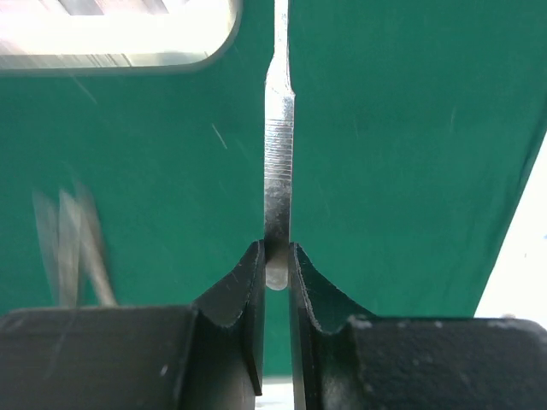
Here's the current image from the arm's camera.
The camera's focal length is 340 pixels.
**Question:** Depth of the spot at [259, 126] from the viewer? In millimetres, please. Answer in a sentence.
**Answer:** The estimated depth of the spot at [259, 126] from the camera is 198 mm.

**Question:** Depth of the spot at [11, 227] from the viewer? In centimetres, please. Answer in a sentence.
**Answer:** In camera coordinates, the spot at [11, 227] has a depth of 22.8 cm.

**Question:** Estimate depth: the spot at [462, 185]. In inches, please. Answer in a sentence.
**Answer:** Measured from the camera, the spot at [462, 185] is 9.0 in away.

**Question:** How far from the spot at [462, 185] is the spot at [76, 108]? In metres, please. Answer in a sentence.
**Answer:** As the crow flies, the spot at [76, 108] to the spot at [462, 185] is 0.246 m.

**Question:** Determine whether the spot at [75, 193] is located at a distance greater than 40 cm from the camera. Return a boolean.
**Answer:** False

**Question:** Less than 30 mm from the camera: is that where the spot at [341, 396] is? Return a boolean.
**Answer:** False

